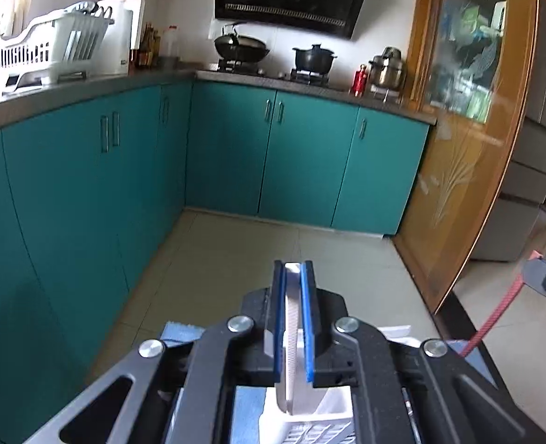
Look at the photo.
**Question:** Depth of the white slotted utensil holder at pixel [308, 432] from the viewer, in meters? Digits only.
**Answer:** 0.20

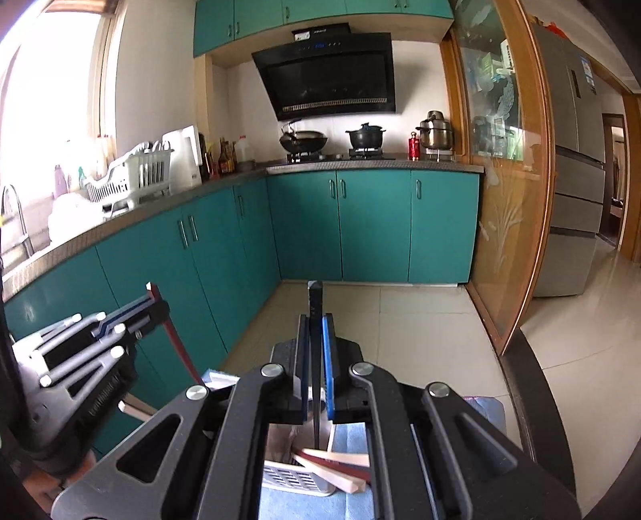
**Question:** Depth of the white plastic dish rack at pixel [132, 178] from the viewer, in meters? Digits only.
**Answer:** 0.62

